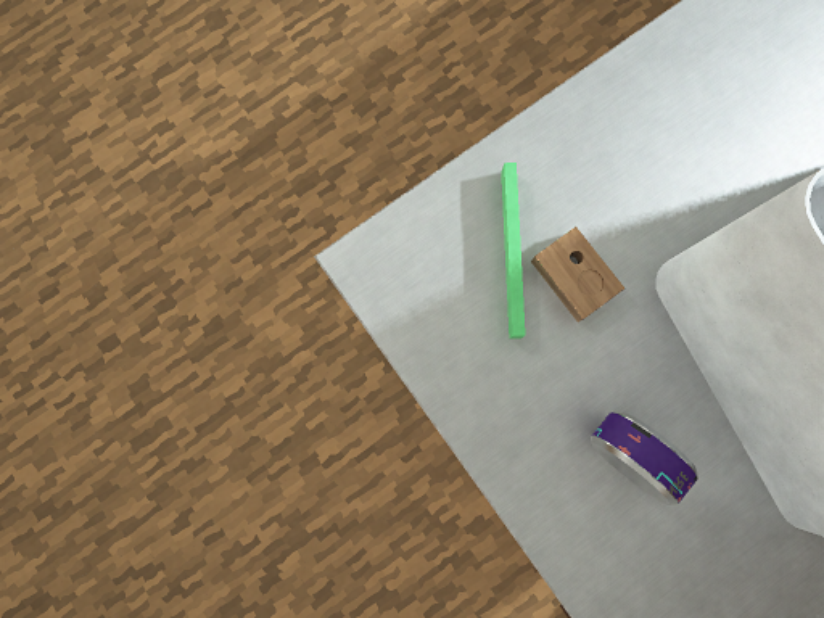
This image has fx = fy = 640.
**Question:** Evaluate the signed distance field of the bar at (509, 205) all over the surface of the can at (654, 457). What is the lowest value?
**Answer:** 9.7 centimeters

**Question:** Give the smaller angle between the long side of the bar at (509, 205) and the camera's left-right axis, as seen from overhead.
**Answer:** 89°

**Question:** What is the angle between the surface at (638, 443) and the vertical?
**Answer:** 61°

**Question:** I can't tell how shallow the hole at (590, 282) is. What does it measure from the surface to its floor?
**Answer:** 0.3 centimeters

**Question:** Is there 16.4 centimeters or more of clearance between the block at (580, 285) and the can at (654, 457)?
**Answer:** No

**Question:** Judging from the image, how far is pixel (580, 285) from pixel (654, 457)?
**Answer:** 16.6 centimeters

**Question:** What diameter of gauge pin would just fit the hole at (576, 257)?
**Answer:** 1.2 centimeters

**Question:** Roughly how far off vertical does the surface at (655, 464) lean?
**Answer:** 88°

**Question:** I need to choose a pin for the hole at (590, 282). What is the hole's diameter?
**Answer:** 2.4 centimeters

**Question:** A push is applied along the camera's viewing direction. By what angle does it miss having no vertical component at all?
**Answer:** 81°

